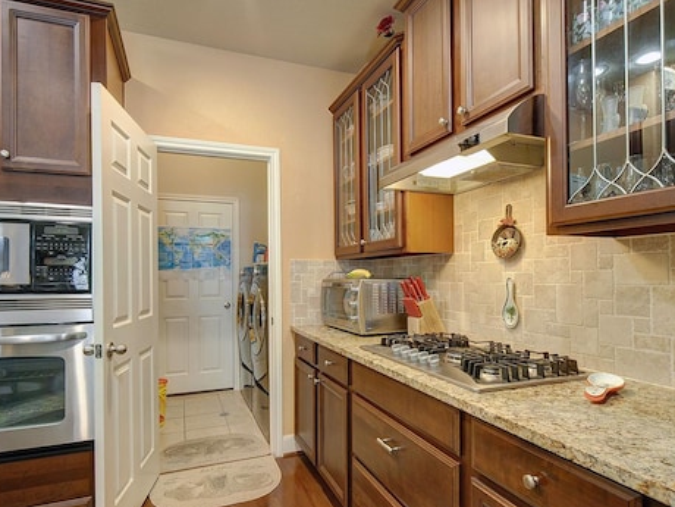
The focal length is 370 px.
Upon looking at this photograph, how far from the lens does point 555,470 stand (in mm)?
832

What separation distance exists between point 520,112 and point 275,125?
1.73 m

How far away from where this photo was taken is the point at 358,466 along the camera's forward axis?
5.34ft

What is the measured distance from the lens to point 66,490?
1.42 meters

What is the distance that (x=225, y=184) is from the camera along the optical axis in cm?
377

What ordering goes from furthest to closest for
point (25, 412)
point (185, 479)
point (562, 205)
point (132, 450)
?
point (185, 479), point (132, 450), point (25, 412), point (562, 205)

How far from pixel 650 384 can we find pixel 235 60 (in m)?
2.64

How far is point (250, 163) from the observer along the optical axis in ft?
12.6

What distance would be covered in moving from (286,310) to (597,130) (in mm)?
1897

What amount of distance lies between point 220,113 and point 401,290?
1620mm

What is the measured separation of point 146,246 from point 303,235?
106 cm

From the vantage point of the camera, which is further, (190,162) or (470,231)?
(190,162)

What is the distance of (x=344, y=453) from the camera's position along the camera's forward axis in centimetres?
175

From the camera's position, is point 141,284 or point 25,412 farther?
point 141,284

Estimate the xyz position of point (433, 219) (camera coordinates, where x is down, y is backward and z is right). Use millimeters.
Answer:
(-174, -1956, 476)

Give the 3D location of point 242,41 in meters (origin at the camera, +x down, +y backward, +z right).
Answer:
(-1.36, -2.30, -0.63)

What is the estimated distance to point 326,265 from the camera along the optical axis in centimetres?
263

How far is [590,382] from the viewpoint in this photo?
1.16 m

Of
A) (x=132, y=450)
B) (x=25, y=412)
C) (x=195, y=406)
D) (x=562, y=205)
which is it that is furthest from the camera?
(x=195, y=406)

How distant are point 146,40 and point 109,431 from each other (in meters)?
2.22

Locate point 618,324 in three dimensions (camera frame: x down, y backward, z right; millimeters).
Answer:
(232, -1324, 908)

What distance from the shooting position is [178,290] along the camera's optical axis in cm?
352
